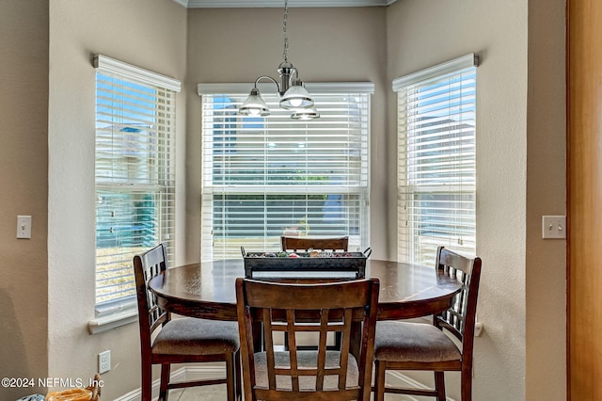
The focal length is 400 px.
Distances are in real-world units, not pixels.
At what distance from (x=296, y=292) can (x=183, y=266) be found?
117 centimetres

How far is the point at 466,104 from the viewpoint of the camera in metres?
2.30

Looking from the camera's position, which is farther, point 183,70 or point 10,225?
point 183,70

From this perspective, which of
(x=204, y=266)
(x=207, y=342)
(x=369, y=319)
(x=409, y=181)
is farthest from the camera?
(x=409, y=181)

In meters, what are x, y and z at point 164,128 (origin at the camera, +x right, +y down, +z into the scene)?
(-0.93, -0.49, 2.70)

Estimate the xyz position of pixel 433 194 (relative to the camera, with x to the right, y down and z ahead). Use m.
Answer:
(0.84, -0.04, 2.53)

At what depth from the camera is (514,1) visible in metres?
1.98

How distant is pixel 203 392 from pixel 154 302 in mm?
1124

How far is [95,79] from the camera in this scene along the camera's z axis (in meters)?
2.23

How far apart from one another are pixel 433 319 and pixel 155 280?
1.43 metres

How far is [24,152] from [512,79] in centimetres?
245

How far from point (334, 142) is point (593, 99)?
151 cm

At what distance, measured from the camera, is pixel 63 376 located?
2025mm

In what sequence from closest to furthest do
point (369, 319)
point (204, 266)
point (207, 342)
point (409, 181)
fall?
point (369, 319), point (207, 342), point (204, 266), point (409, 181)

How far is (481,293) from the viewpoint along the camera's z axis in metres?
2.17

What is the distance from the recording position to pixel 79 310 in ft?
6.97

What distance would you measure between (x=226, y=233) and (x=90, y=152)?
1.03 metres

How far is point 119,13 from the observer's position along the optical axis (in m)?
2.37

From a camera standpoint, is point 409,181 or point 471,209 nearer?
point 471,209

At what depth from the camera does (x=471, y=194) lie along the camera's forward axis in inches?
89.5

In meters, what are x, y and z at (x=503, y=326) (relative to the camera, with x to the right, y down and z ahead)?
(1.04, 0.64, 2.04)

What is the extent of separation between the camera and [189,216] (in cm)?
283

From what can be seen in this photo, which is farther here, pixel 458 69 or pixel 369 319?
pixel 458 69
